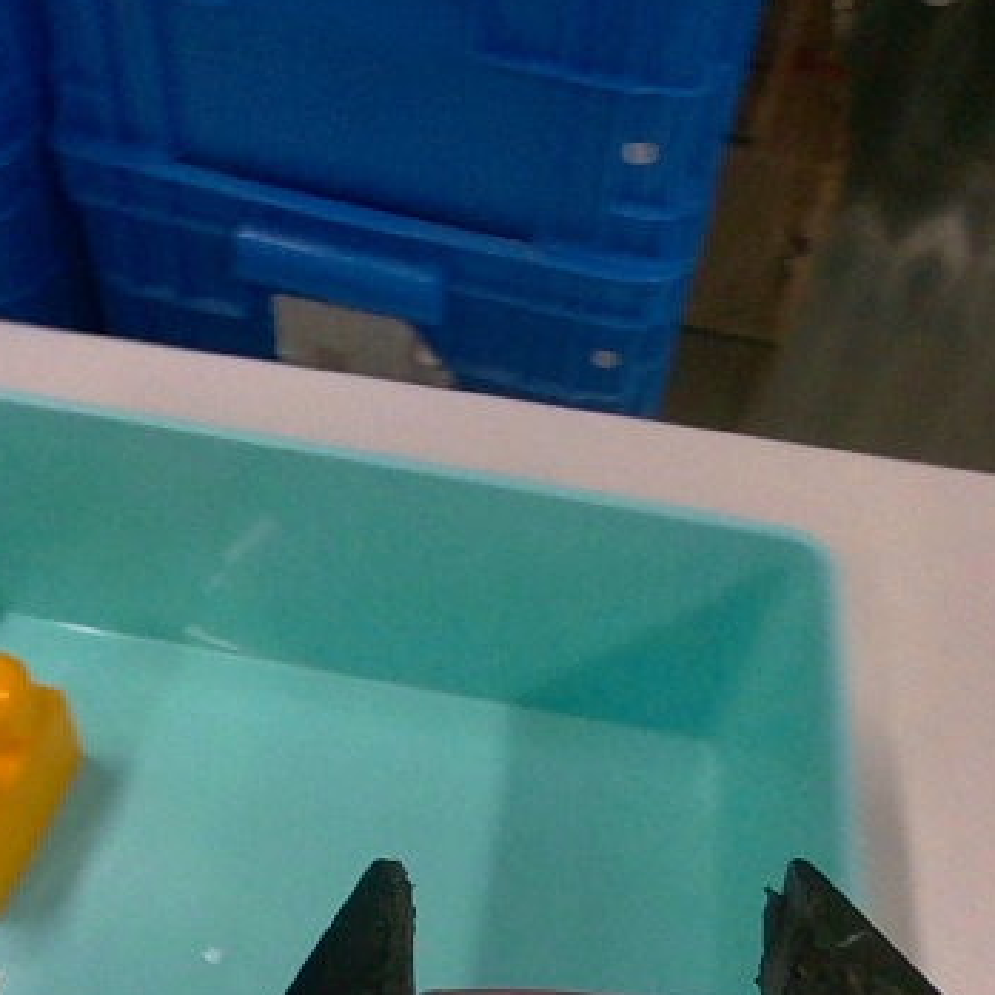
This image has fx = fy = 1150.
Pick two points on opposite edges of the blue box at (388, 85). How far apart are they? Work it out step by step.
Real size ≈ 31.3 cm
Endpoints: (55, 85), (736, 85)
Apparent size = 736 - 55 = 681 px
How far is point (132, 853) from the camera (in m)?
0.36
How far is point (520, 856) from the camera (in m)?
0.37
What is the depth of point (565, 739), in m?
0.40
